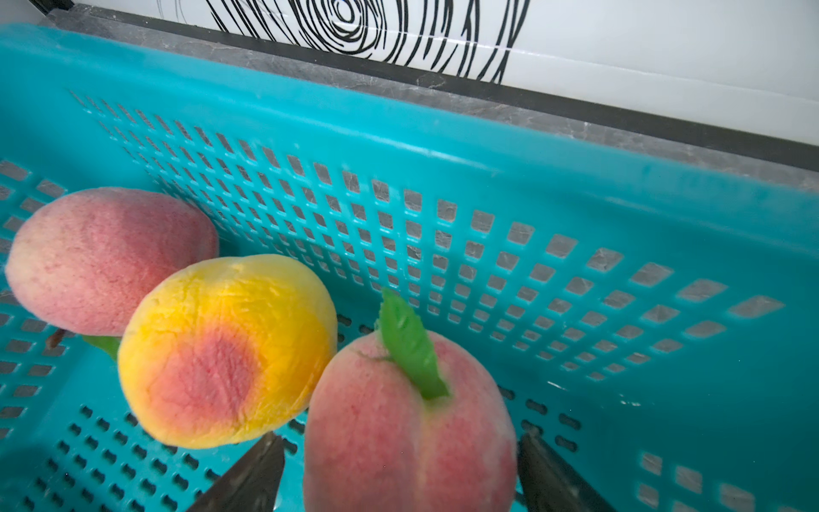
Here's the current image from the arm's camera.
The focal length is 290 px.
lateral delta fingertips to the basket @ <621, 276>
Right by 5.7 centimeters
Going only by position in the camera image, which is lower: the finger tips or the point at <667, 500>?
The point at <667, 500>
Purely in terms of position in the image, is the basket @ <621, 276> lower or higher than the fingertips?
Higher
